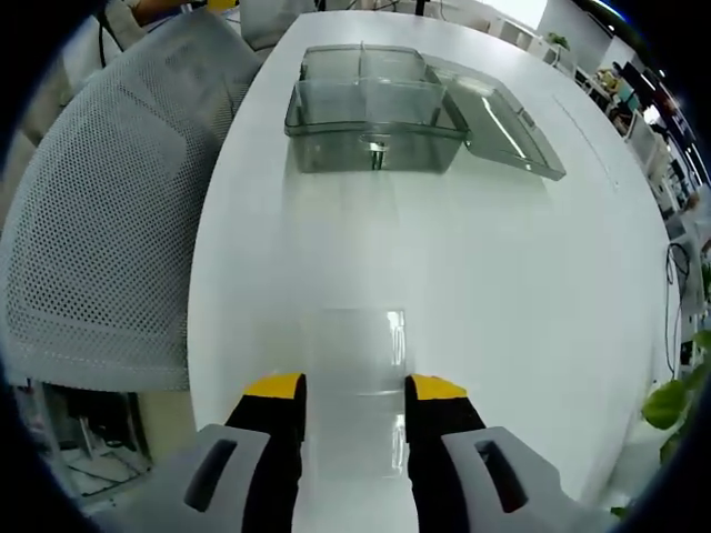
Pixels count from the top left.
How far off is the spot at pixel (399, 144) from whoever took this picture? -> 13.1 centimetres
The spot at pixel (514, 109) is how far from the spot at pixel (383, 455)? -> 33.2 centimetres
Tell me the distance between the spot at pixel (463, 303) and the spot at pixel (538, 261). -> 8.1 centimetres
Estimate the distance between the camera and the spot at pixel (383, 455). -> 10.7 centimetres
